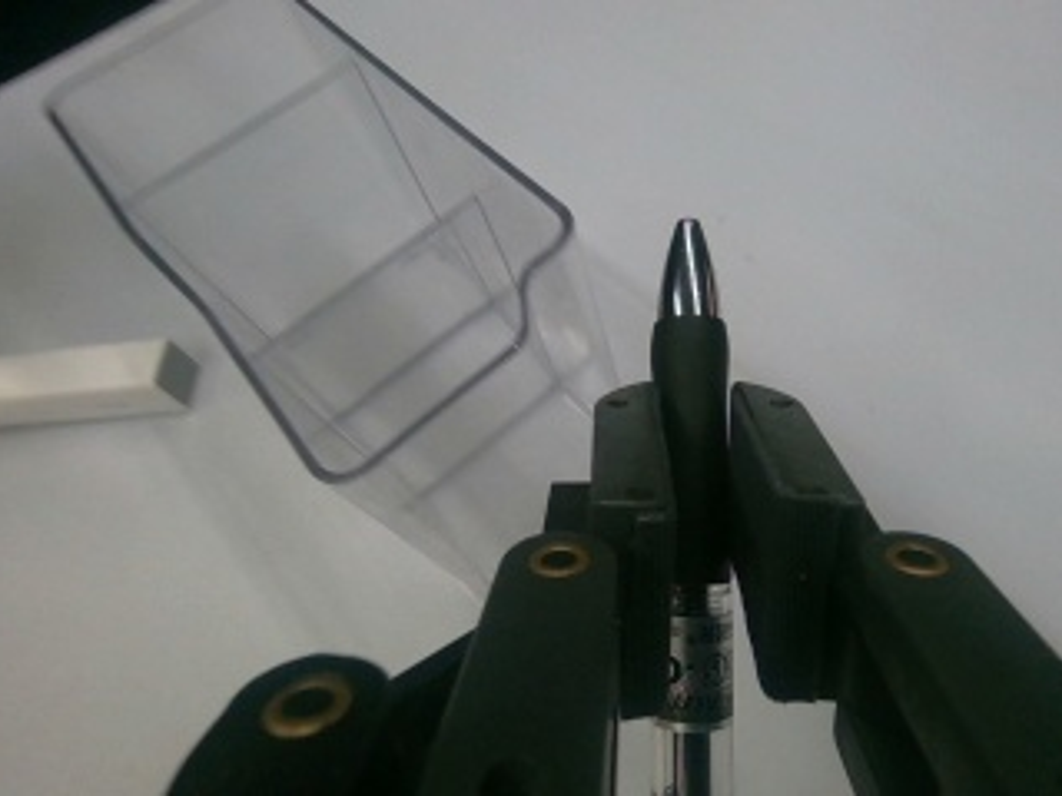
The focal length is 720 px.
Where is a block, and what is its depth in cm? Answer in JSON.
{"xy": [54, 386], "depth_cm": 23.0}
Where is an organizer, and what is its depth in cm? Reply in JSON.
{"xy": [326, 250], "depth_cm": 25.4}
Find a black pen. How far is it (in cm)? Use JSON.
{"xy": [691, 356], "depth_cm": 10.5}
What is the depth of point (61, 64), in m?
0.356
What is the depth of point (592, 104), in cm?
28.6
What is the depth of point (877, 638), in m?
0.064
